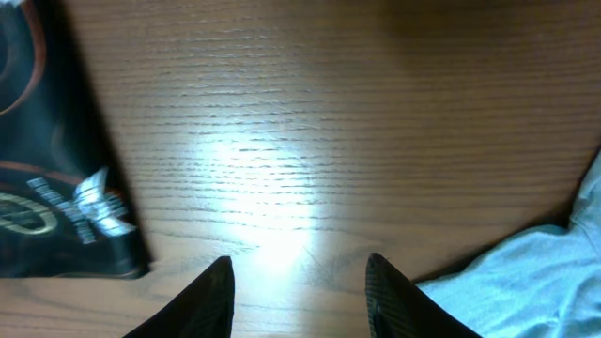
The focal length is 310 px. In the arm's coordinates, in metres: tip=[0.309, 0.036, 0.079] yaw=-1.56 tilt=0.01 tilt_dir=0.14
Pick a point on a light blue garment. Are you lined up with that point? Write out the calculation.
Light blue garment: pixel (524, 294)
Where the gripper would land: (298, 161)
Gap right in the image ~ 0.165 m
Gap up in the image ~ -0.103 m
Image right, in the arm's axes = (cos(yaw), sin(yaw)) = (cos(-1.56), sin(-1.56)) = (0.011, -1.000)
Image up, in the arm's axes = (-sin(yaw), cos(yaw)) = (1.000, 0.011)
Move = gap right * image right + gap up * image up = 0.165 * (0.011, -1.000) + (-0.103) * (1.000, 0.011) = (-0.101, -0.166) m
Goal = tip + move = (0.309, 0.036) + (-0.101, -0.166) = (0.208, -0.130) m
Distance to move = sqrt((-0.101)**2 + (-0.166)**2) = 0.194 m
Lined up (within 0.02 m)? 0.194 >= 0.02, so no
